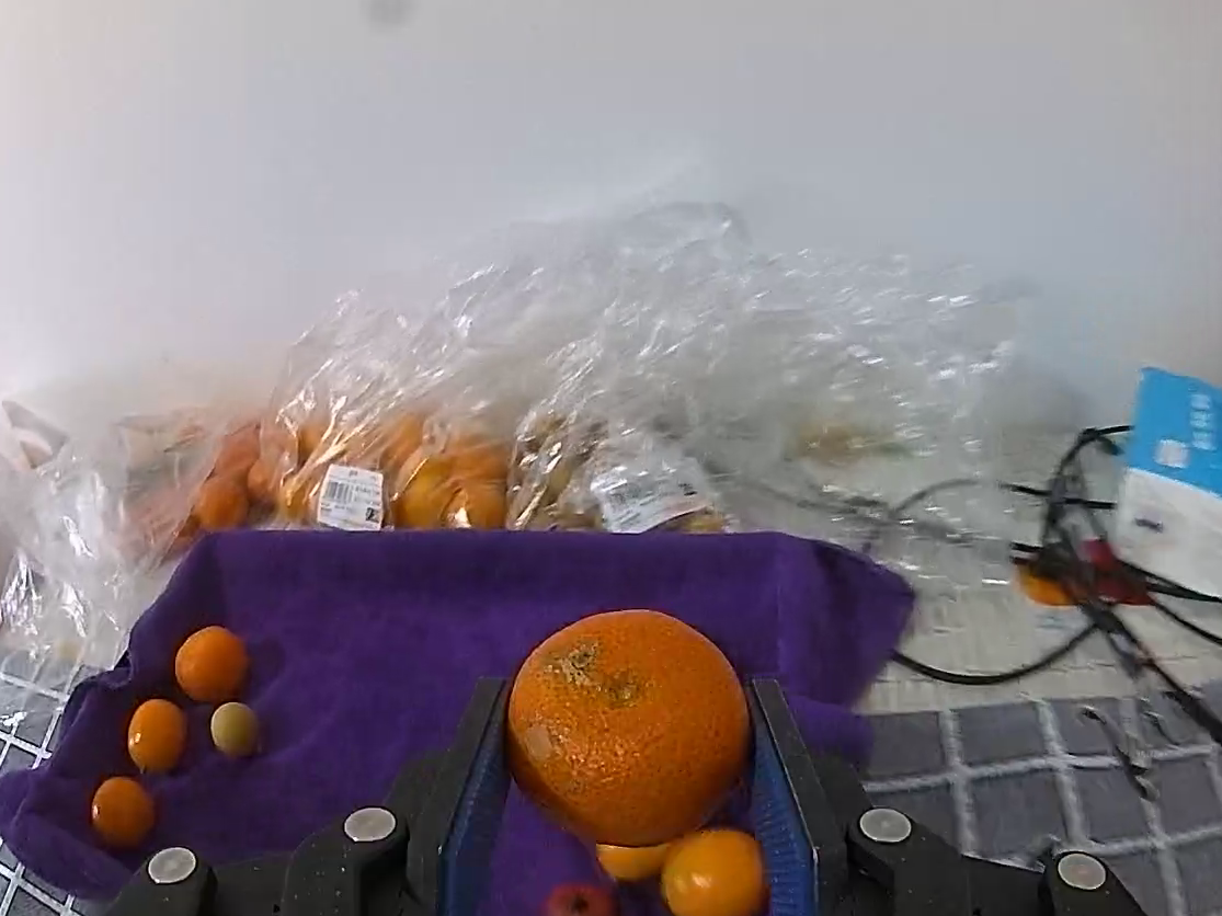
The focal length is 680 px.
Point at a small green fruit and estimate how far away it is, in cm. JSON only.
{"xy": [233, 725], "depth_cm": 25.5}
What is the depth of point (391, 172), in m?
0.36
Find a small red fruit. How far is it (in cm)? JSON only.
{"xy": [579, 912], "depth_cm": 18.5}
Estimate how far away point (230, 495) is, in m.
0.40
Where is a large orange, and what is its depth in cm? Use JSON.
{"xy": [627, 740], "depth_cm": 9.7}
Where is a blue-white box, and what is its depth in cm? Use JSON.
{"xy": [1189, 499], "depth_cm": 24.3}
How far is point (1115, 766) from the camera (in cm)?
20.3
